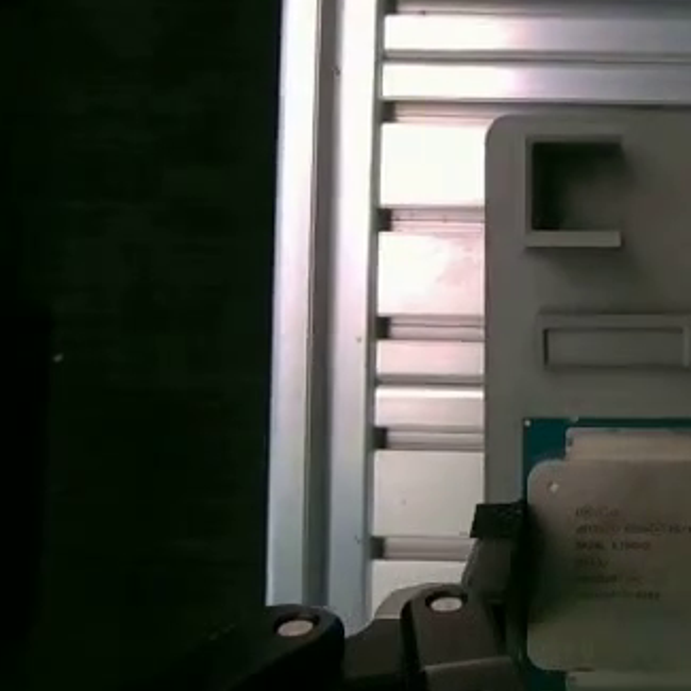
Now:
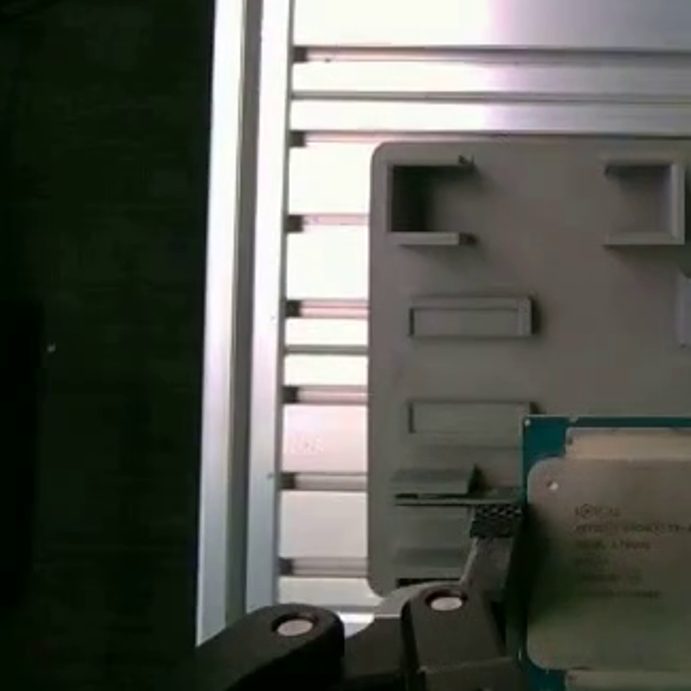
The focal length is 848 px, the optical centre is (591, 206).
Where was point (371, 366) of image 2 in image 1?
[488, 402]
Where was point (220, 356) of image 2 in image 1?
[291, 388]
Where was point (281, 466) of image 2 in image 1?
[371, 529]
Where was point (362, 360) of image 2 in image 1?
[473, 394]
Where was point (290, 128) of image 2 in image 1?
[380, 97]
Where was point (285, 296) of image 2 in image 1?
[376, 312]
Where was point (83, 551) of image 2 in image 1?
[93, 575]
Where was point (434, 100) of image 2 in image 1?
[564, 63]
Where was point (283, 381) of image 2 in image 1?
[373, 420]
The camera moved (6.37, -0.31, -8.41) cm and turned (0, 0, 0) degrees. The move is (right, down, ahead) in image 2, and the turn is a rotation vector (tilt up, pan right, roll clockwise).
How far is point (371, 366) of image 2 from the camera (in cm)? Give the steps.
Match in image 1: (488, 402)
Lens distortion: small
Without the rotation = (488, 402) rotated by (0, 0, 0) degrees = (488, 402)
Disparity in x = 488 − 371 = 117 px
Pixels from centre = 488 − 591 = -103 px
Depth = (focal length × move right − pixels from centre × move ahead) / disparity = (848 × 6.37 − (-103) × (-8.41)) / 117 = (5401.76 − 866.23) / 117 = 4535.53 / 117 = 38.8 cm
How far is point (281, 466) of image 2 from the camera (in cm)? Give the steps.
Match in image 1: (371, 529)
Lens distortion: small
Without the rotation = (371, 529) rotated by (0, 0, 0) degrees = (371, 529)
Disparity in x = 371 − 281 = 90 px
Pixels from centre = 371 − 591 = -220 px
Depth = (focal length × move right − pixels from centre × move ahead) / disparity = (848 × 6.37 − (-220) × (-8.41)) / 90 = (5401.76 − 1850.2) / 90 = 3551.56 / 90 = 39.5 cm
